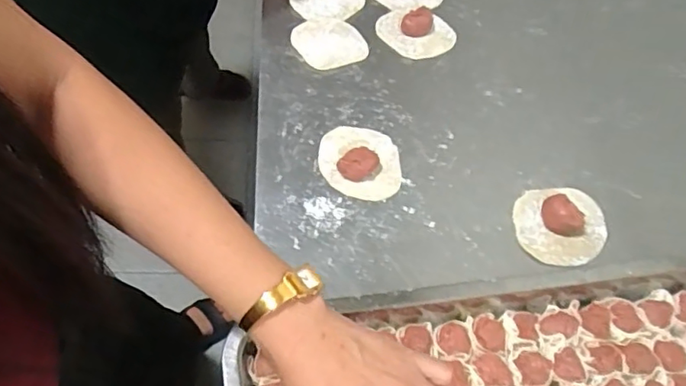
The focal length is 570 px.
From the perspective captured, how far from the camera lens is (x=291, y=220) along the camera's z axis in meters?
0.537

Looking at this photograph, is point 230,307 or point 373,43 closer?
point 230,307

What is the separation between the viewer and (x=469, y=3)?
2.332 ft

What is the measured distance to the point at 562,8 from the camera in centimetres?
73.1

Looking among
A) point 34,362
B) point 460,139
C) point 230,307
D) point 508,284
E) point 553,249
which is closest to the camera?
point 34,362

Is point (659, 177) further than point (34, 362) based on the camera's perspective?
Yes

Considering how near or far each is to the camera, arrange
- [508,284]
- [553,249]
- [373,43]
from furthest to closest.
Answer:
[373,43]
[553,249]
[508,284]

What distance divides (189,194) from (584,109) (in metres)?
0.462

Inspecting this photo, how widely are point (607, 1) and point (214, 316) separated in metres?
0.944

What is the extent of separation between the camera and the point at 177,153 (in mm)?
353

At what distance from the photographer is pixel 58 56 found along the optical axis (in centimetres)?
31.0

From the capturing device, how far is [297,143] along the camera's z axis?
0.585 m

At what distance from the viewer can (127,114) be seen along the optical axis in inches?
13.42

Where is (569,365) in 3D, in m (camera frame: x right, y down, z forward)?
(0.170, 0.131, 0.455)

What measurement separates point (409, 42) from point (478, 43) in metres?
0.080

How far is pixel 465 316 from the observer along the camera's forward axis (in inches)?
18.70

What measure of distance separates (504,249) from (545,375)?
128 mm

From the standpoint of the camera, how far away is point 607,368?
46.2cm

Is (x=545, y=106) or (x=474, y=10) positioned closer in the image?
(x=545, y=106)

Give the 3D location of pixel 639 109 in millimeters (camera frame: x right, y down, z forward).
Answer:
(310, -89, 640)

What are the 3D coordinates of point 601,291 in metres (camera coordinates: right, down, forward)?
(0.210, 0.080, 0.495)

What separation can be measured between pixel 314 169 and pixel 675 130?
37.5 cm

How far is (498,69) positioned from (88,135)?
1.573 ft
